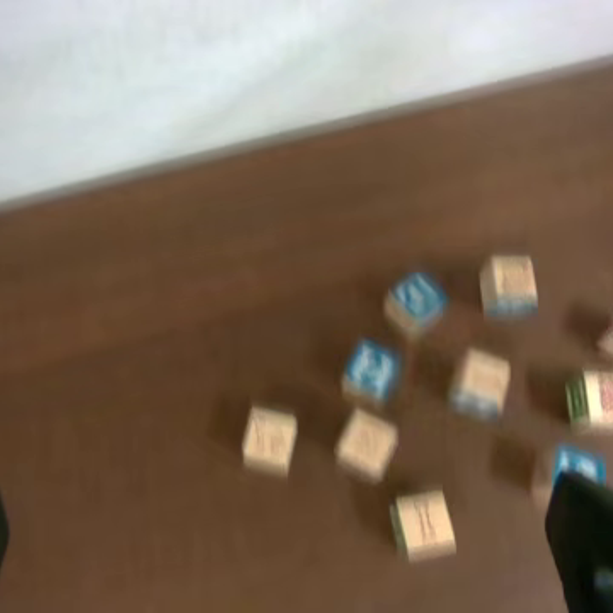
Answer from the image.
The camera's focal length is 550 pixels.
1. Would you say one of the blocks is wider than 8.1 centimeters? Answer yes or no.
no
